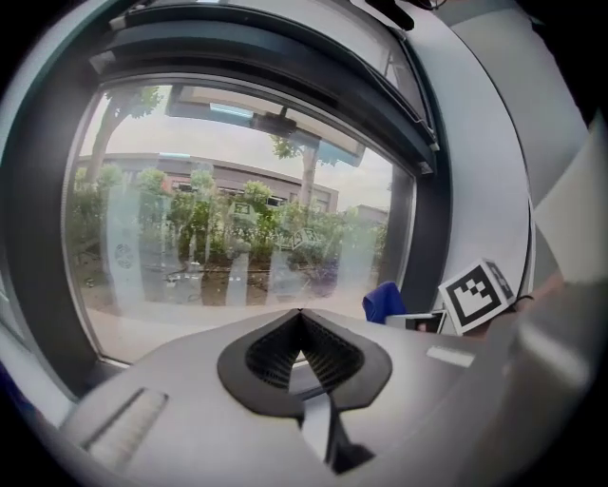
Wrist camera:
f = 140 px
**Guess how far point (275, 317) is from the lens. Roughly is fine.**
93 mm

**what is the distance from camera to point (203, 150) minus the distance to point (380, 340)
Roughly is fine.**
142 mm

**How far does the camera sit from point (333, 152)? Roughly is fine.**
305 mm

